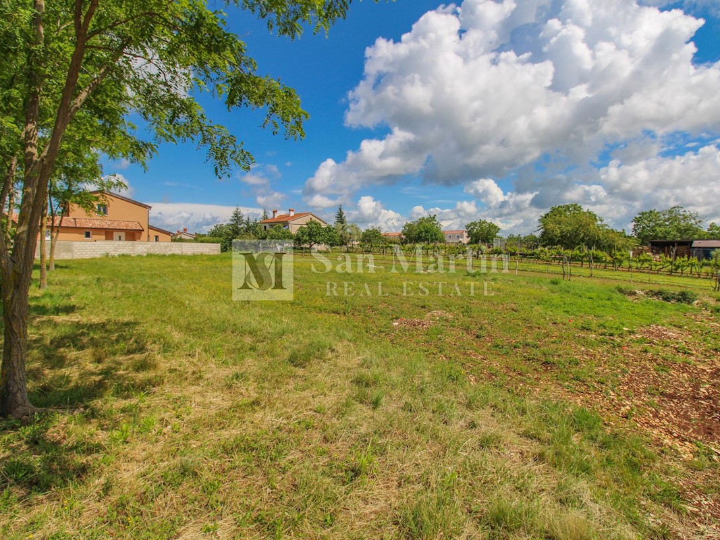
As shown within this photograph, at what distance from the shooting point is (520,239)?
53987 mm

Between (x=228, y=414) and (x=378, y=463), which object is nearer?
(x=378, y=463)

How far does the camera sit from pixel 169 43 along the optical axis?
321 centimetres

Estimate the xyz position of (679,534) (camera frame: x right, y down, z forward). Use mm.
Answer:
(2235, 1844, 2047)

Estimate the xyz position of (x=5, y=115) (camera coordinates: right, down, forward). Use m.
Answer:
(-5.28, -2.30, 4.77)

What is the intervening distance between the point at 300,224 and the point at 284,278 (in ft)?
163

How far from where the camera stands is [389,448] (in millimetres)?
2863

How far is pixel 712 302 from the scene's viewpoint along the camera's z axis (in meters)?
9.65

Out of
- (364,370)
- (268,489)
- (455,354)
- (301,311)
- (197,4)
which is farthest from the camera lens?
(301,311)

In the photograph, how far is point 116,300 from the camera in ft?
28.0

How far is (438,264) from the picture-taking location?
77.5 ft

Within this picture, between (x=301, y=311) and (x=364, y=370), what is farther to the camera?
(x=301, y=311)

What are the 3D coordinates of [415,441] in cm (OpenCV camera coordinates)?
(55, 168, 297)

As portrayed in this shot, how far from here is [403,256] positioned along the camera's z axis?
3044cm

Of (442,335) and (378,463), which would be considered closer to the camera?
(378,463)

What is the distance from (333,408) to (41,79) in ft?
16.0

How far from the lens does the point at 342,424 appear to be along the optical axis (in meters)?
3.22

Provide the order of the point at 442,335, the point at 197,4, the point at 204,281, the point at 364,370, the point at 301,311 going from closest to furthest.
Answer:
the point at 197,4 < the point at 364,370 < the point at 442,335 < the point at 301,311 < the point at 204,281

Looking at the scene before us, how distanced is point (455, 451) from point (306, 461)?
1.37 m

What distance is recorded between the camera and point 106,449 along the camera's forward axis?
2.74 meters

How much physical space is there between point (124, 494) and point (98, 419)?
1.30m

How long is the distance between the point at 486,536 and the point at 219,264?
21.9 metres

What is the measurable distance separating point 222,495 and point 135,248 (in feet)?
93.4
